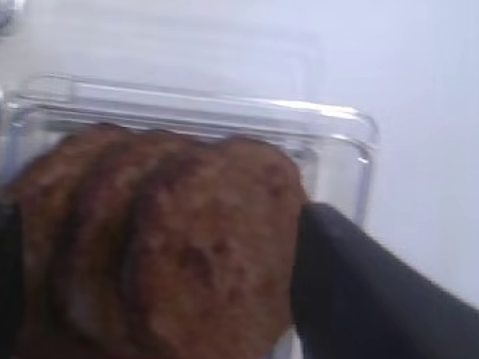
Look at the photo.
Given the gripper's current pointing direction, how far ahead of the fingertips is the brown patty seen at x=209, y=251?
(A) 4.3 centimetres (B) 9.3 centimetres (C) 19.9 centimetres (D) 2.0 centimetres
B
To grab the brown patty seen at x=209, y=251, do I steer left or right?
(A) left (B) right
B
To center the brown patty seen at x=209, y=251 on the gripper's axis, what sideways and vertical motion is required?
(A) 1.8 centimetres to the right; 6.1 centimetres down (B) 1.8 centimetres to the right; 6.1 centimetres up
A
